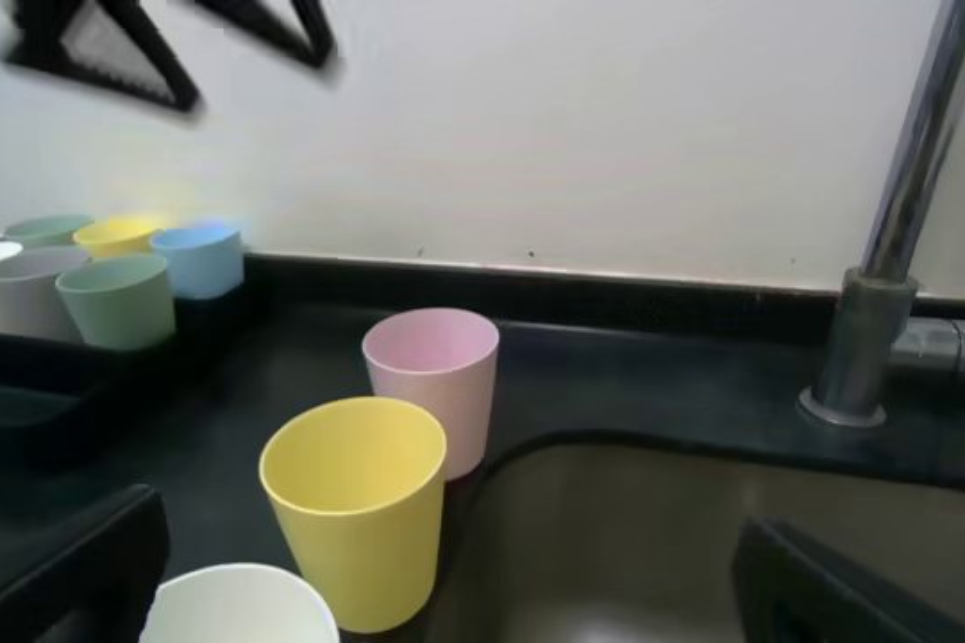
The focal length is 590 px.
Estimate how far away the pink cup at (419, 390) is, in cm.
33.9
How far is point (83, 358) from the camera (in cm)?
43.2
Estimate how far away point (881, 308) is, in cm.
35.5
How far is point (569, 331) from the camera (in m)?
0.514
